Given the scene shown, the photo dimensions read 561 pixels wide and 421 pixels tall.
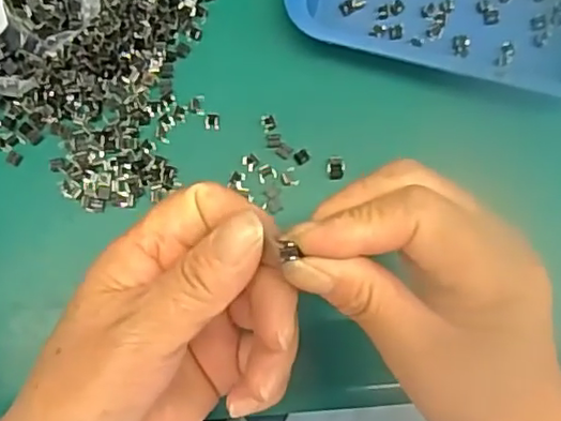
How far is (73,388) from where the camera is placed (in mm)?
207

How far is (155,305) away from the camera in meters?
0.21

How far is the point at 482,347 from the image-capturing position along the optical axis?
21.5cm

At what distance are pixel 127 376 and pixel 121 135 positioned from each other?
0.15 m

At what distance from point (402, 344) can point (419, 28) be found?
17.9cm

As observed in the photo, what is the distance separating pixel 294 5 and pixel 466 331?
0.18 m

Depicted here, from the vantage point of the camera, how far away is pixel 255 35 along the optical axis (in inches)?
13.15

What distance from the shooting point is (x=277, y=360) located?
8.86 inches

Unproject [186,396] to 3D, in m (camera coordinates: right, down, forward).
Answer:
(-0.037, 0.072, 0.245)

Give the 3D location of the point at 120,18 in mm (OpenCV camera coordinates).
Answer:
(-79, -94, 315)

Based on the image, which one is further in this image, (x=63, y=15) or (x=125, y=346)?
(x=63, y=15)

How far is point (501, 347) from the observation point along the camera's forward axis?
0.21 meters

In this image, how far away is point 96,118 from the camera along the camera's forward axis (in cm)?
32.0

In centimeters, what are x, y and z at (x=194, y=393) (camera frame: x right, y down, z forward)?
(-3.4, 7.1, 24.7)

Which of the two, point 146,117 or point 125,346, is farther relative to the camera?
point 146,117

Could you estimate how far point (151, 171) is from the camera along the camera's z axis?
1.034ft

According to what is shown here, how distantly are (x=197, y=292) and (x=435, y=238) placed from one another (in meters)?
0.08

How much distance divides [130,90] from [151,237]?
0.12 meters

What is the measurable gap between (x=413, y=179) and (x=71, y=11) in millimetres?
196

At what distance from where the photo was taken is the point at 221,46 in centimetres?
33.2
